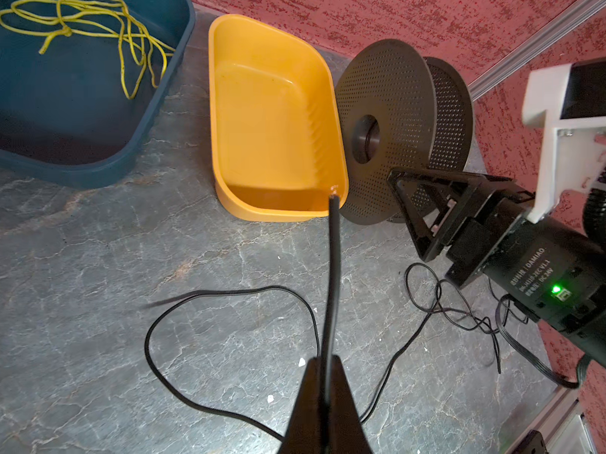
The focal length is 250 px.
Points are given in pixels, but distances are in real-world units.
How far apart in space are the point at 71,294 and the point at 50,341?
0.036m

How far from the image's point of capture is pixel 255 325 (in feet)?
0.986

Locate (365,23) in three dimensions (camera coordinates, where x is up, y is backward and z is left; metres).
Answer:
(0.354, -0.465, -0.118)

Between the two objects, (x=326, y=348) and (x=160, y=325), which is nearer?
(x=326, y=348)

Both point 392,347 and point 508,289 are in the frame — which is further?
point 392,347

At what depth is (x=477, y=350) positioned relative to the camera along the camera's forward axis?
448 mm

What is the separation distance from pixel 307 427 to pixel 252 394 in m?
0.254

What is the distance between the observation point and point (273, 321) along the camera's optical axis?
1.016 ft

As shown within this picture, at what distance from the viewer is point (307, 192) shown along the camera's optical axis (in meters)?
0.373

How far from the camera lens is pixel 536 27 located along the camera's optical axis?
53.3 centimetres

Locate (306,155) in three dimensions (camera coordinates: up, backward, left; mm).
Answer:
(101, -388, -6)

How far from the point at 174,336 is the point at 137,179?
0.160 metres

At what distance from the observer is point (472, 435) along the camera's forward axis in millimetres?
393

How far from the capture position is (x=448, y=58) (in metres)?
0.577

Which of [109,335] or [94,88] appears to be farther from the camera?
[94,88]

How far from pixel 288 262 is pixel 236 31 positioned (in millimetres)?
294

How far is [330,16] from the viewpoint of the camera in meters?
0.444
